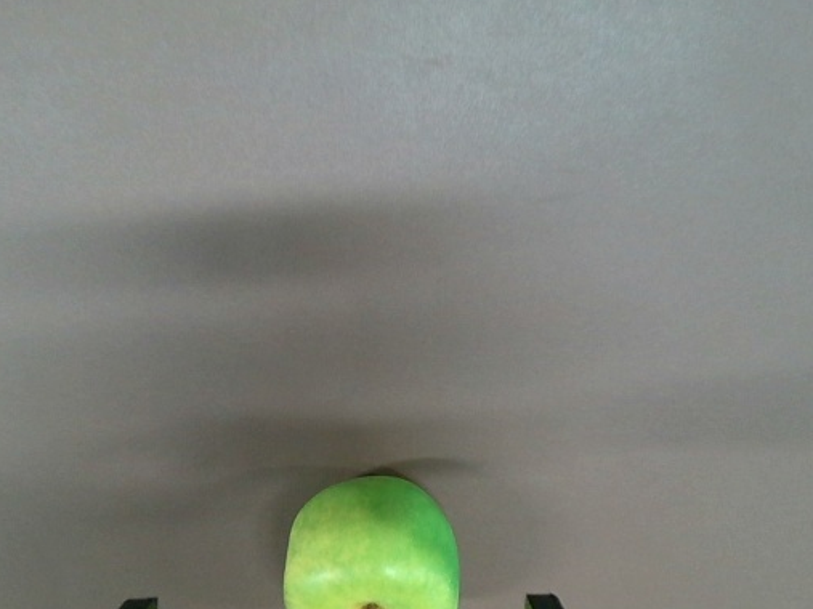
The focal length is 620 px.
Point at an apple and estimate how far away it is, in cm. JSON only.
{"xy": [371, 571], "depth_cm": 24.5}
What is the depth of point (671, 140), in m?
0.24
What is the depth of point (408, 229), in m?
0.26
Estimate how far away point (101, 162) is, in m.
0.25
